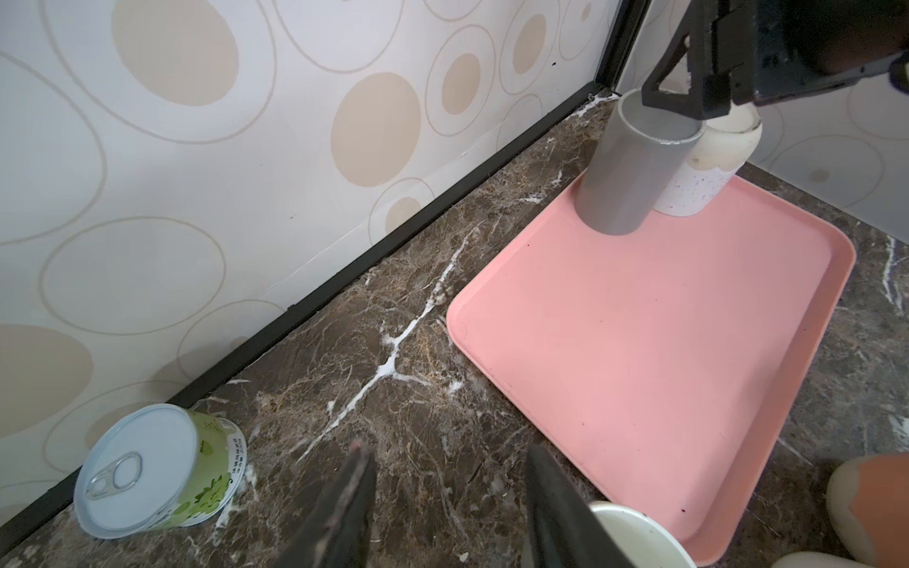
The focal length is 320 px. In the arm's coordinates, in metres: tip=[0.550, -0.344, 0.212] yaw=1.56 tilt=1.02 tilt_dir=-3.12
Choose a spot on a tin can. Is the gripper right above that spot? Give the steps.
Tin can: at (152, 467)
Where the gripper would land: (458, 484)
Offset right in the image ≈ -0.207 m
Offset up in the image ≈ 0.009 m
Image right, in the arm's axes = (cos(yaw), sin(yaw)) = (cos(1.56), sin(1.56)) = (0.011, 1.000)
Image up, in the arm's axes = (-sin(yaw), cos(yaw)) = (-1.000, 0.011)
Move = offset right × image right + offset up × image up = -0.207 × (0.011, 1.000) + 0.009 × (-1.000, 0.011) = (-0.011, -0.207) m
New position = tip + move = (0.550, -0.344) + (-0.011, -0.207) = (0.539, -0.551) m
Length of the move = √((-0.011)² + (-0.207)²) = 0.207 m
Lined up (within 0.02 m)? 0.207 ≥ 0.02, so no
